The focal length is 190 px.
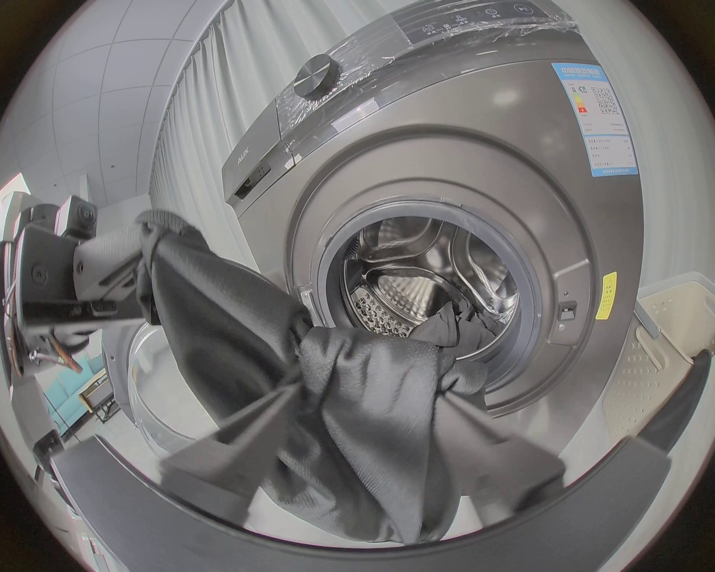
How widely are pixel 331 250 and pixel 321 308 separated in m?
0.120

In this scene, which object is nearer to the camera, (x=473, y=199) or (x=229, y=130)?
(x=473, y=199)

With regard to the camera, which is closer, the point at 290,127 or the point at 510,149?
the point at 510,149

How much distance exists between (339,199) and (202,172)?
1.761m

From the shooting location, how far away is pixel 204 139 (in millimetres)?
1012

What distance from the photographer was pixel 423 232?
0.474 metres

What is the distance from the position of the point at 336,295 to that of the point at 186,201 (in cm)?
226.1

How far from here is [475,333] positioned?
1.270 ft

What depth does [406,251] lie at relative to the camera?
1.724 ft

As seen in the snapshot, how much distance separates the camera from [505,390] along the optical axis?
0.223 metres

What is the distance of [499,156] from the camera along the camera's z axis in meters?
0.131

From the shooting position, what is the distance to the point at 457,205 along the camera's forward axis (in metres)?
0.169

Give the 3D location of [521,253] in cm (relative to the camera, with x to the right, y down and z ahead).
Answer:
(16.2, -3.2, 15.6)

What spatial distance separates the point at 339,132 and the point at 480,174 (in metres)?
0.157

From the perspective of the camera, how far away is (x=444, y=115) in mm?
132

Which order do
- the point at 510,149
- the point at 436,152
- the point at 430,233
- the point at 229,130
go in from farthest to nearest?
the point at 229,130
the point at 430,233
the point at 436,152
the point at 510,149

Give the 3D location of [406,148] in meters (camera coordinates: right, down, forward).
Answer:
(0.049, -0.141, 0.170)

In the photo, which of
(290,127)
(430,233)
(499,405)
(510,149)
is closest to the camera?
(510,149)

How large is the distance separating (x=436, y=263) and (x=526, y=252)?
340 millimetres

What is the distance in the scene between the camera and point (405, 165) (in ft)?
0.594

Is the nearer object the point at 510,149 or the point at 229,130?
the point at 510,149

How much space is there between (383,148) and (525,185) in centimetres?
14.7

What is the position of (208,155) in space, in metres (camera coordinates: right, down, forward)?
(-1.121, -0.978, 1.047)
